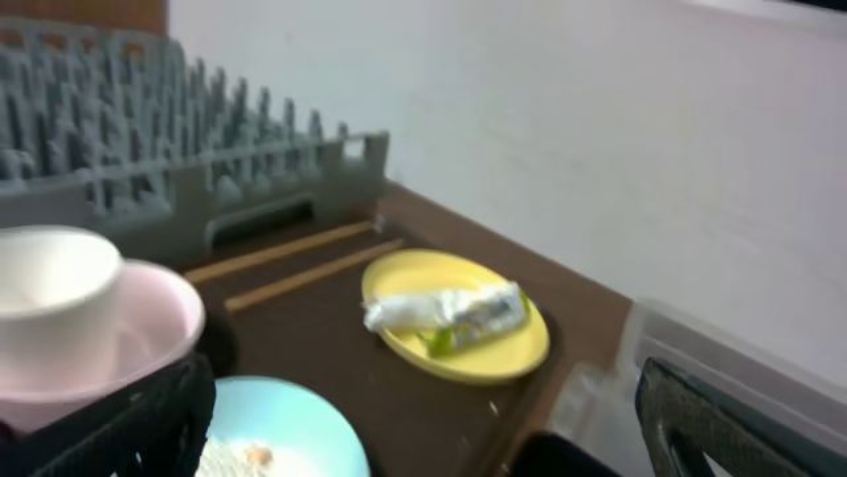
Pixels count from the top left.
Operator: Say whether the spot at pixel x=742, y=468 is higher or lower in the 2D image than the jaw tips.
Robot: lower
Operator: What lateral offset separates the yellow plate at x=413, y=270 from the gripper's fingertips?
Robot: 9 millimeters to the left
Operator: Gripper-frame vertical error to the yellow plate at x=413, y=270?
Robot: 160 millimeters down
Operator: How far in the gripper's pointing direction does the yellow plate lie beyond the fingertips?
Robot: 345 millimeters
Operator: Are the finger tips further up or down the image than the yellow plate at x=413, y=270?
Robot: down
